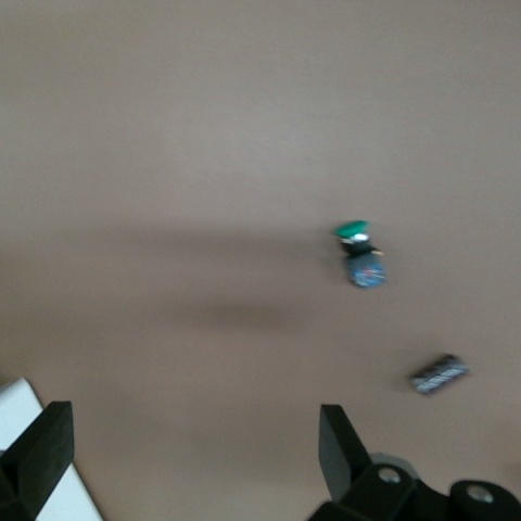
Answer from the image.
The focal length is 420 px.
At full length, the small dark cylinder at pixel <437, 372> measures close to 67mm.
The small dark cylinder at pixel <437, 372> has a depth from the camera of 526mm.
